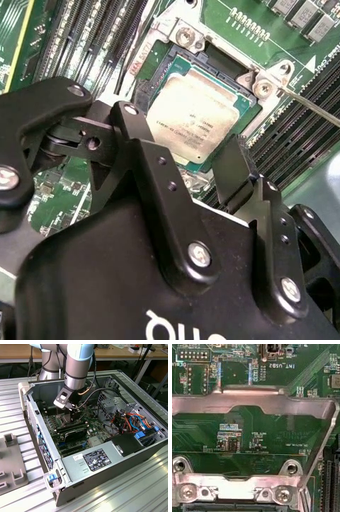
1. Find the depth of point <289, 465>. Give it in cm.
The camera is 16.4 cm from point <289, 465>.
2. Quick one: depth of point <284, 422>? Give it in cm.
The camera is 16.5 cm from point <284, 422>.
3. How far from the camera would you say point <183, 436> is? Give it in cm.
I'd say 15.9 cm.
4. How far from the camera would you say point <296, 471> is? Give it in cm.
The depth is 16.5 cm.
5. dist point <196, 373> to point <183, 436>? Give it in cm.
Just about 3.2 cm.
